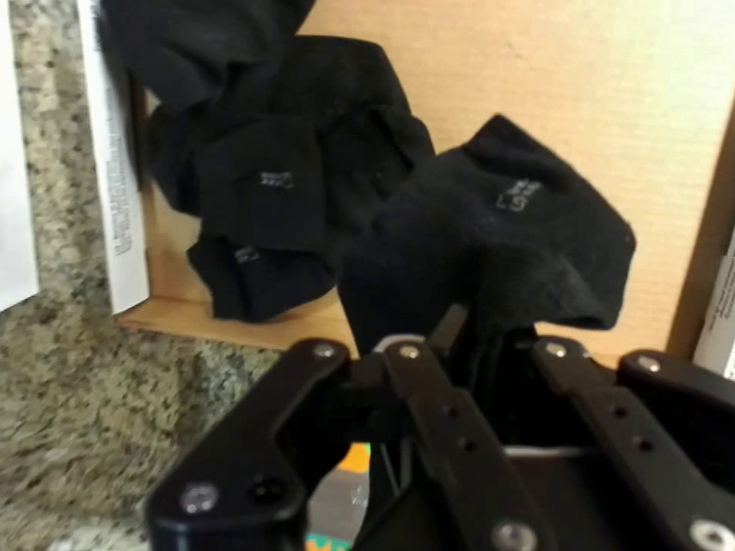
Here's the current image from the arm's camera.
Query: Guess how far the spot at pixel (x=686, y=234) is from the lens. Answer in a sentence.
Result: From the lens, the spot at pixel (x=686, y=234) is about 35.4 centimeters away.
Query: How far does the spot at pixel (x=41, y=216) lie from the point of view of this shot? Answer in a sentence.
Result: By my estimate, the spot at pixel (x=41, y=216) is 43.0 centimeters from the camera.
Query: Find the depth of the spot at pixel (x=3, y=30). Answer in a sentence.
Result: The camera depth at the spot at pixel (x=3, y=30) is 37.6 centimeters.
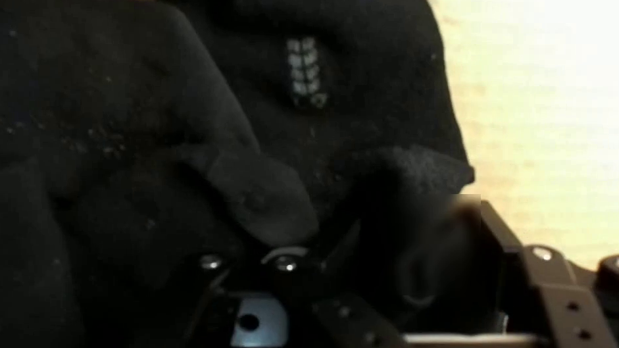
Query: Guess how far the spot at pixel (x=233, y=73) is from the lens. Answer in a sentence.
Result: From the lens, the spot at pixel (x=233, y=73) is about 15.8 centimeters away.
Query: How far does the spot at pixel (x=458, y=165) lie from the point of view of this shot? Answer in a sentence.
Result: By my estimate, the spot at pixel (x=458, y=165) is 15.8 centimeters from the camera.
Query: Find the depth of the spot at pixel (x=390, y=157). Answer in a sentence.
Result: The camera depth at the spot at pixel (x=390, y=157) is 15.0 centimeters.
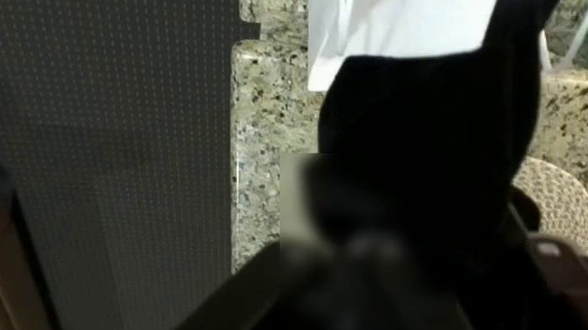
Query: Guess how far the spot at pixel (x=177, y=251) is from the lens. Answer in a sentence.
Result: From the lens, the spot at pixel (x=177, y=251) is about 235.6 centimeters away.
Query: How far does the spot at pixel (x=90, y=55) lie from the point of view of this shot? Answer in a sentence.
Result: By my estimate, the spot at pixel (x=90, y=55) is 179.6 centimeters from the camera.
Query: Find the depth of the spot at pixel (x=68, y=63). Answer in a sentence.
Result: The camera depth at the spot at pixel (x=68, y=63) is 181.9 centimeters.
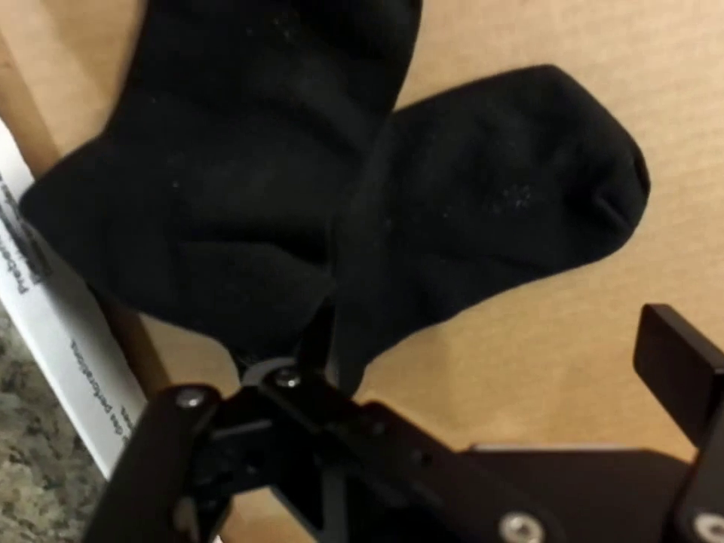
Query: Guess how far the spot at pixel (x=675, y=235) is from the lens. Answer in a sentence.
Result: From the lens, the spot at pixel (x=675, y=235) is about 21.1 centimeters away.
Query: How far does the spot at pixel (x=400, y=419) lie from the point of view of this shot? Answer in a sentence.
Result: By my estimate, the spot at pixel (x=400, y=419) is 9.5 centimeters from the camera.
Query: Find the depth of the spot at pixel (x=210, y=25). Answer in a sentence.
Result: The camera depth at the spot at pixel (x=210, y=25) is 16.7 centimeters.
